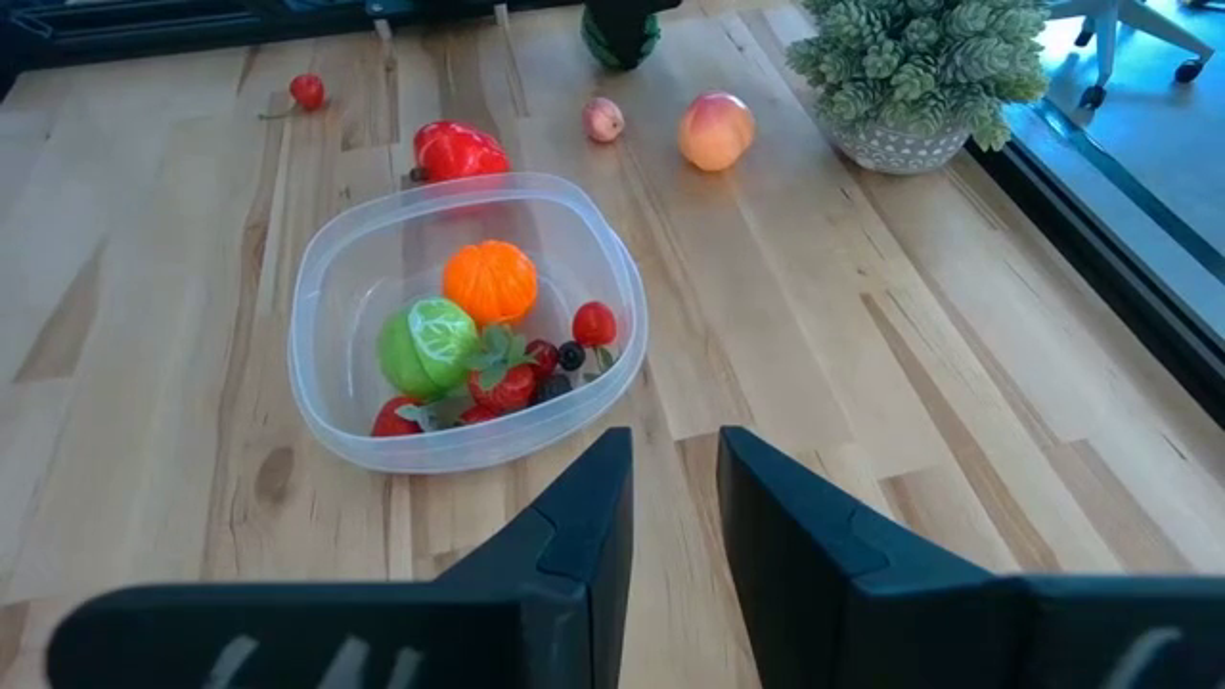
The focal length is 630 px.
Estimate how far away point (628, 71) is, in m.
0.533
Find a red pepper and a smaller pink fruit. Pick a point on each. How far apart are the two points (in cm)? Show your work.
Red pepper: pixel (456, 150), depth ≈ 38.9 cm
Smaller pink fruit: pixel (601, 113), depth ≈ 45.3 cm
Offset in the image plane ≈ 10.0 cm
Depth offset = 45.3 − 38.9 = 6.4 cm
Straight-line distance = √(offset in the image plane² + depth offset²) = √(10.0² + 6.4²) = 11.9 cm
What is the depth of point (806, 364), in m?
0.347
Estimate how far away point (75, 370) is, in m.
0.345
